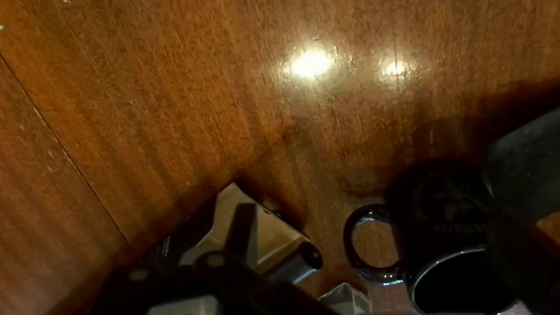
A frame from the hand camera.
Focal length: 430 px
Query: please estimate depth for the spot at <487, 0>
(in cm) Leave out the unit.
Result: 26.8
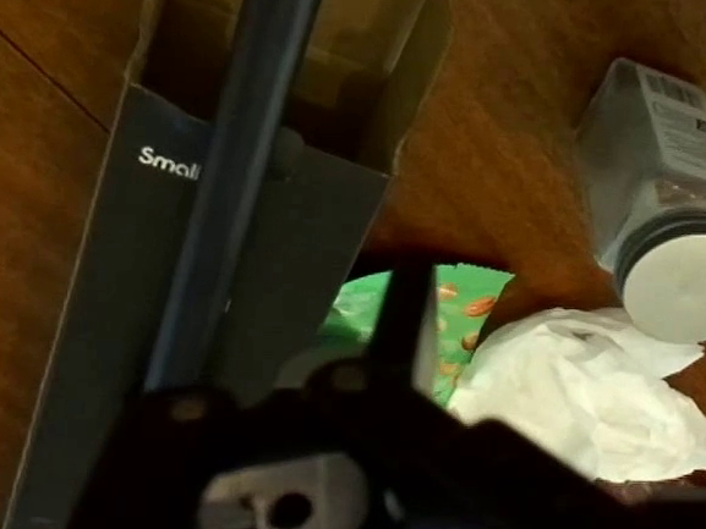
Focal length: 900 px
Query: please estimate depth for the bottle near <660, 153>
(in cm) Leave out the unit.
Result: 27.5
